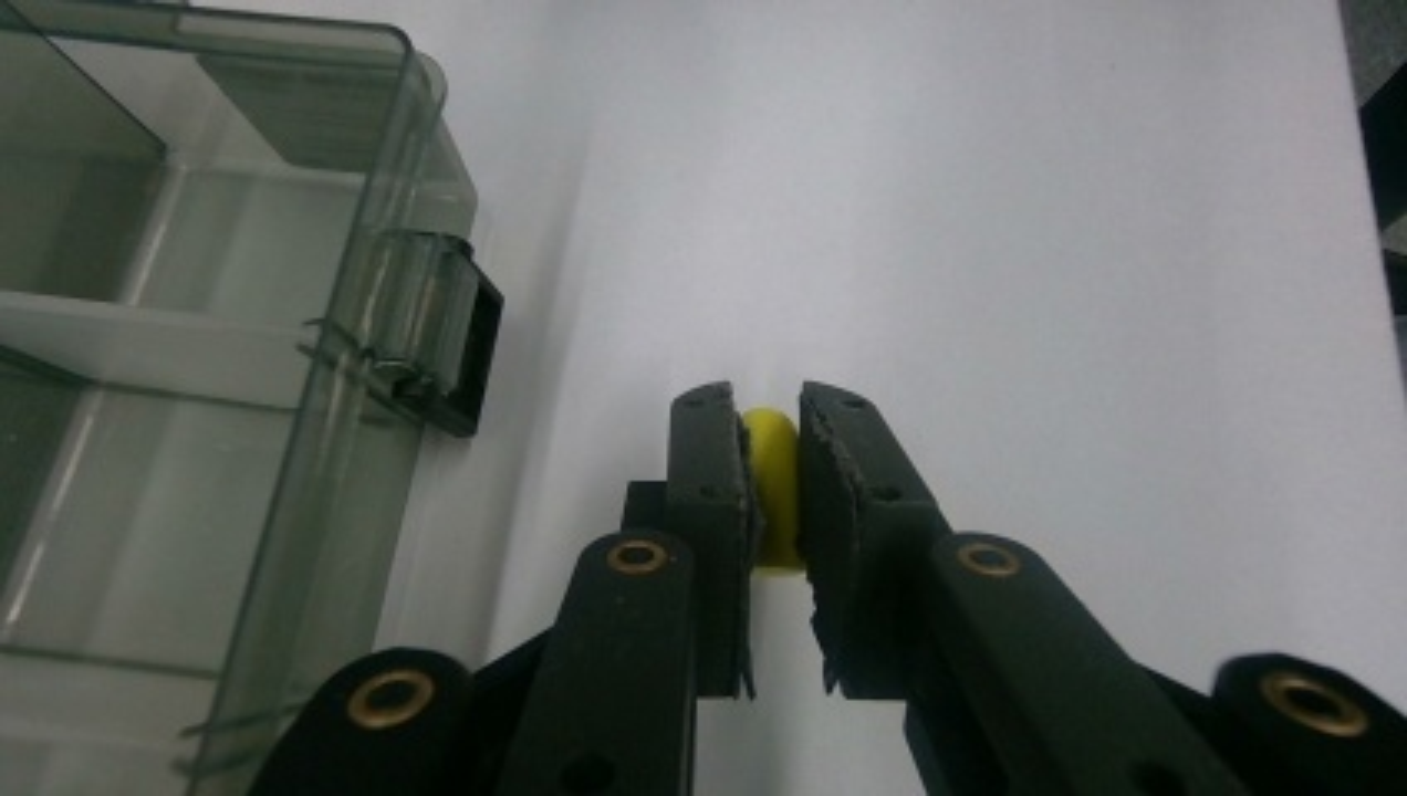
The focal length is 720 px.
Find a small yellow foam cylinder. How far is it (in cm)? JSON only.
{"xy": [768, 422], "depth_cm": 10.0}
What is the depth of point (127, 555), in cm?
12.3
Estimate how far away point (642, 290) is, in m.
0.141
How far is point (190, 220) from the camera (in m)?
0.141
